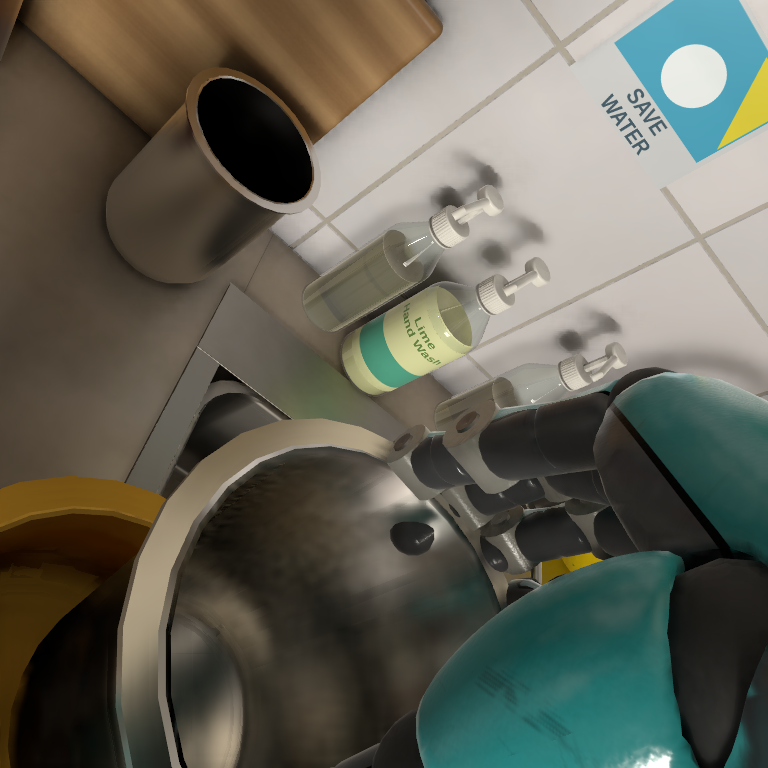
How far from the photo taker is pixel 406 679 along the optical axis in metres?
0.138

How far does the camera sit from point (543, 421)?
9.7 centimetres

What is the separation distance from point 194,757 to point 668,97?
52.4cm

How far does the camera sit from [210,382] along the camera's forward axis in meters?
0.568

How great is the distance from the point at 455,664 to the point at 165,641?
0.127ft

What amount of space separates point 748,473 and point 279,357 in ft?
1.910

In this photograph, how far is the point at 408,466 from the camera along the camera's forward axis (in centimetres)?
12.2

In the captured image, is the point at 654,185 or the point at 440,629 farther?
the point at 654,185

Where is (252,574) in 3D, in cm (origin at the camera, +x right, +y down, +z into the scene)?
(-2.8, 4.0, 15.3)

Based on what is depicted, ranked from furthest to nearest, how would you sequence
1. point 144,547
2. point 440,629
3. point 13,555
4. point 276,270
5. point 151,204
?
point 276,270 → point 151,204 → point 13,555 → point 440,629 → point 144,547

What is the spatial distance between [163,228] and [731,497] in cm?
50.2

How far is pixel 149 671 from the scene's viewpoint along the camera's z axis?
8.4 centimetres

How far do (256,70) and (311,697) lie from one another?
0.505 metres

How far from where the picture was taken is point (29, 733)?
121mm

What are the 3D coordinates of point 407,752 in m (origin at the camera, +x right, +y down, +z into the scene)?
(0.002, 0.034, 0.067)

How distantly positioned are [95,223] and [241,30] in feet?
0.581

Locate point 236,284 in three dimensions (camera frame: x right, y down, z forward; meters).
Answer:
(-0.127, -0.085, 0.628)

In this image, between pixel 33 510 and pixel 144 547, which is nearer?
pixel 144 547

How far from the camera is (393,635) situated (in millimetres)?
141

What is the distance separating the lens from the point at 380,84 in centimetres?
54.0

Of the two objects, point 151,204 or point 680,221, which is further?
point 680,221

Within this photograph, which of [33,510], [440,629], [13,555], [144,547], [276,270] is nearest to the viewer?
[144,547]

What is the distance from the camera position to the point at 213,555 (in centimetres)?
14.7
